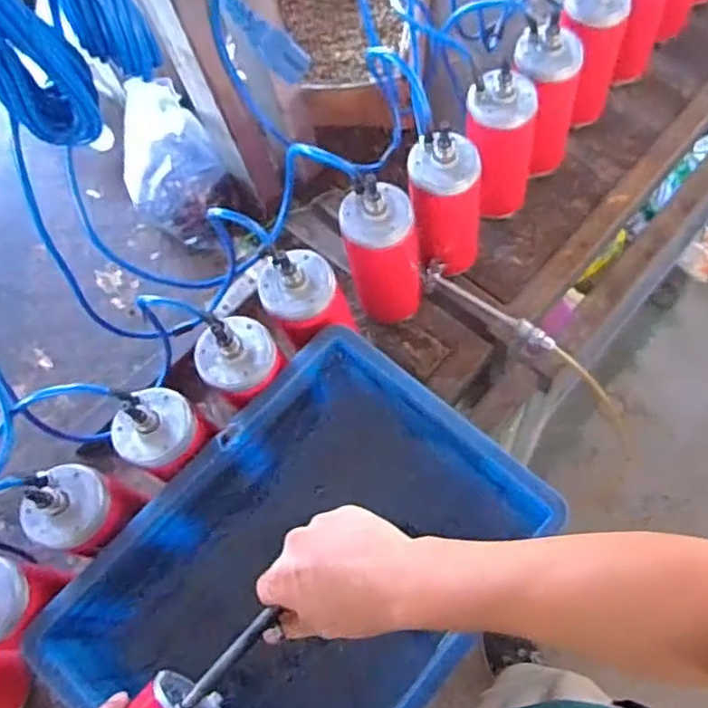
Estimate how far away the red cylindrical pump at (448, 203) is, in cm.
73.4
